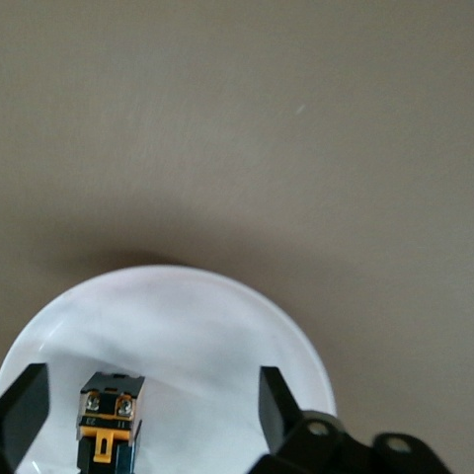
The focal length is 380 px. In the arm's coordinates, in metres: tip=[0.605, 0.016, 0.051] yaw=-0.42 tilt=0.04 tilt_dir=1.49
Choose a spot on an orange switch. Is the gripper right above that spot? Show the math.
Orange switch: pixel (110, 423)
Where the gripper would land: (162, 340)
Gap right in the picture ≈ -0.024 m
Gap up in the picture ≈ -0.028 m
Picture right, in the arm's axes = (cos(yaw), sin(yaw)) = (cos(-0.42), sin(-0.42)) = (0.913, -0.408)
Picture up, in the arm's axes = (-sin(yaw), cos(yaw)) = (0.408, 0.913)
Move = gap right * picture right + gap up * picture up = -0.024 * (0.913, -0.408) + (-0.028) * (0.408, 0.913) = (-0.033, -0.016) m
New position = tip + move = (0.605, 0.016) + (-0.033, -0.016) = (0.572, 0.000) m
Length of the move = sqrt((-0.033)^2 + (-0.016)^2) = 0.037 m
Lined up (within 0.02 m)? 0.037 >= 0.02, so no
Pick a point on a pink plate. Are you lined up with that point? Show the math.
Pink plate: pixel (198, 326)
Where the gripper would land: (162, 340)
Gap right in the picture ≈ 0.020 m
Gap up in the picture ≈ 0.008 m
Picture right, in the arm's axes = (cos(yaw), sin(yaw)) = (cos(-0.42), sin(-0.42)) = (0.913, -0.408)
Picture up, in the arm's axes = (-sin(yaw), cos(yaw)) = (0.408, 0.913)
Move = gap right * picture right + gap up * picture up = 0.020 * (0.913, -0.408) + 0.008 * (0.408, 0.913) = (0.022, -0.001) m
New position = tip + move = (0.605, 0.016) + (0.022, -0.001) = (0.627, 0.015) m
Length of the move = sqrt(0.022^2 + (-0.001)^2) = 0.022 m
Lined up (within 0.02 m)? 0.022 >= 0.02, so no
